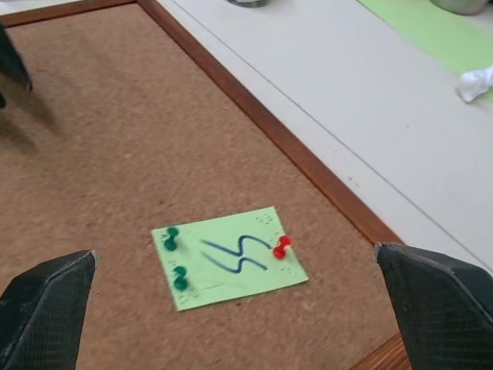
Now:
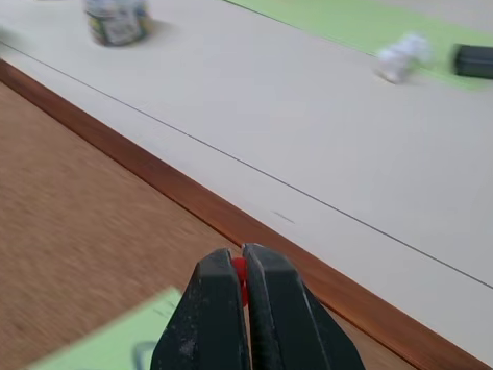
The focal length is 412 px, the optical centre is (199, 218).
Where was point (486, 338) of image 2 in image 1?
hidden
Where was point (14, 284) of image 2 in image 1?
[155, 170]
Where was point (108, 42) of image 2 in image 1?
[234, 0]
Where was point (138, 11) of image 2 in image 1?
out of view
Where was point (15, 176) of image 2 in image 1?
[157, 93]
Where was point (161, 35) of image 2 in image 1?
[281, 7]
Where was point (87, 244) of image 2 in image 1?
[209, 158]
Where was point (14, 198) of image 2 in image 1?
[156, 110]
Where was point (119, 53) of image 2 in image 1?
[243, 13]
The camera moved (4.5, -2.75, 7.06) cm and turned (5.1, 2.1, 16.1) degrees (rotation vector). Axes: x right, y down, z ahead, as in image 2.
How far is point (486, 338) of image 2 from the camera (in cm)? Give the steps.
In image 1: hidden, so can't triangulate
Depth by eye ≈ 17.7 cm
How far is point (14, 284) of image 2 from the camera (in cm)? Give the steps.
In image 1: (155, 170)
Lens distortion: small
With the camera's turn undone = (155, 170) rotated by (-5.1, -2.1, -16.1) degrees = (134, 222)
Shift in x = 134 - 14 = 120 px
Pixels from centre = 134 - 199 = -65 px
Depth = (focal length · move right - pixels from centre · move ahead) / shift = (412 · 4.5 - (-65) · 7.06) / 120 = (1854 - (-458.9)) / 120 = 2312.9 / 120 = 19.3 cm
